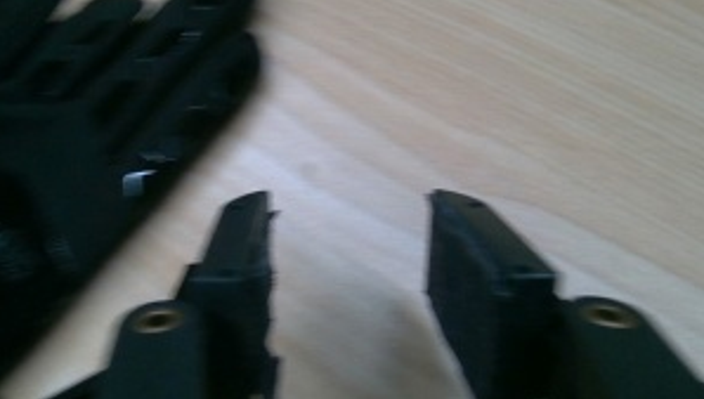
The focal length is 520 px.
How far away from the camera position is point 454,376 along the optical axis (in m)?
0.11

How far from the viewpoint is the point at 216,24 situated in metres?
0.15

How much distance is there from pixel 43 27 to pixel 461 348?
152mm

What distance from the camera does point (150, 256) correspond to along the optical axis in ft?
0.41

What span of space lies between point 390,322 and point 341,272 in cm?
1.7

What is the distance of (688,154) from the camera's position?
14.6cm

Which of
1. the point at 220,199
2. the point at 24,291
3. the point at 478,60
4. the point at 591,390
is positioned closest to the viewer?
the point at 591,390

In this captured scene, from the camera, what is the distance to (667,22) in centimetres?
17.3

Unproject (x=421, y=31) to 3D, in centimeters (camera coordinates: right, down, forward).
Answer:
(2.2, -5.4, 16.9)

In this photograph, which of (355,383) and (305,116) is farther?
(305,116)

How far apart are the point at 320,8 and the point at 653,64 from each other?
0.10m

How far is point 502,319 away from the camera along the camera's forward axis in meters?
0.07

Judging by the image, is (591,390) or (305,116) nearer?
(591,390)

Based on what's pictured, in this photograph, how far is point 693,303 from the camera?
12.5 centimetres

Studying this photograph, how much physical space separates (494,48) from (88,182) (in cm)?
12.6

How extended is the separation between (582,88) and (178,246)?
12.4 centimetres

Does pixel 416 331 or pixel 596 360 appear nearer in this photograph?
pixel 596 360

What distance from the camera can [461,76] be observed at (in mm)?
159

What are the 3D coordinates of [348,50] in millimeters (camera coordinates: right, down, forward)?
(-1, -47, 164)

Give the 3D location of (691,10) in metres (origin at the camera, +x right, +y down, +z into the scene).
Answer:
(0.109, -0.061, 0.175)

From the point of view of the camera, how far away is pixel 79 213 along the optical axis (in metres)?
0.12

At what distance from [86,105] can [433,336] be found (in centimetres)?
10.6

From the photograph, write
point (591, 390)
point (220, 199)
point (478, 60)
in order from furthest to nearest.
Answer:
point (478, 60), point (220, 199), point (591, 390)
